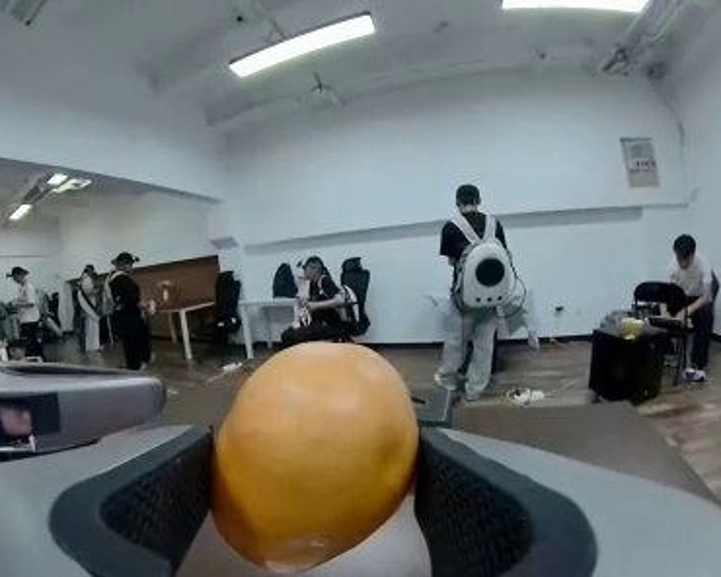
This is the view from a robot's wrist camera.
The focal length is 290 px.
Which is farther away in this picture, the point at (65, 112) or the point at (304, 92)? The point at (304, 92)
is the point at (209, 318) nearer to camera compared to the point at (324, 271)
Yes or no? No
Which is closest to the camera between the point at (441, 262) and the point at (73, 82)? The point at (73, 82)
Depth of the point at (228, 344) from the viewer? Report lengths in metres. 4.39 m
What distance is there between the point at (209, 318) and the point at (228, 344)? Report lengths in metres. 0.52 m
